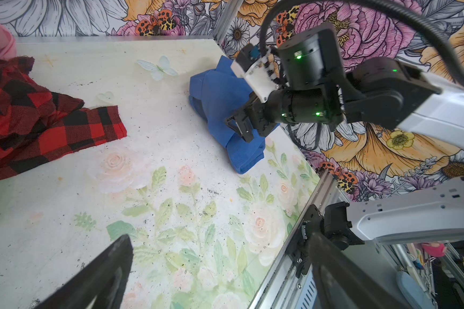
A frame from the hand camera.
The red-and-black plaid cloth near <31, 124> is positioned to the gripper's left.
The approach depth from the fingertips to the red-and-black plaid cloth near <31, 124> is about 19.5 cm.
